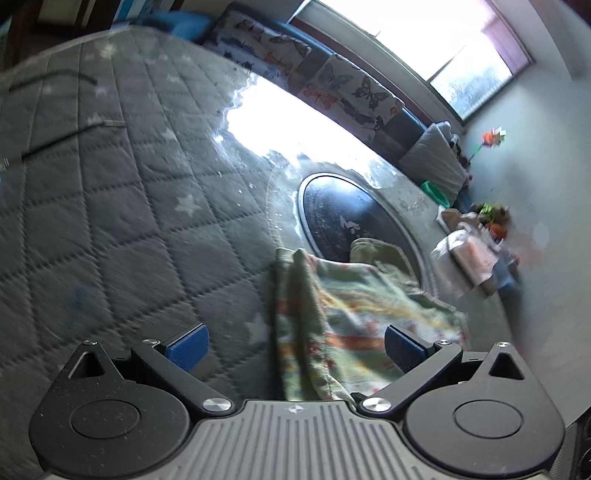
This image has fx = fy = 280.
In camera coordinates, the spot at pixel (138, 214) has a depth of 19.9 centimetres.
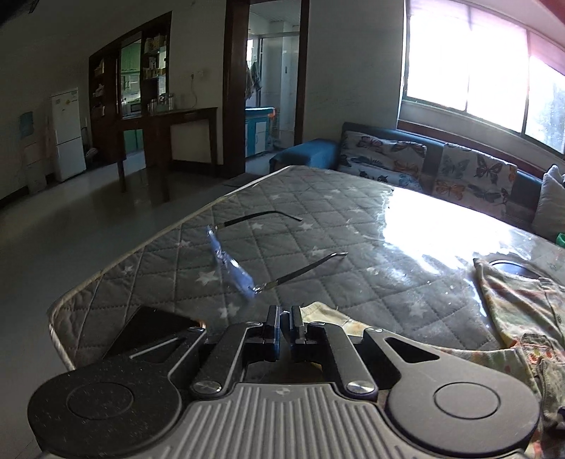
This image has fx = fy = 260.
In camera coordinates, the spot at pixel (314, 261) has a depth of 35.3 centimetres.
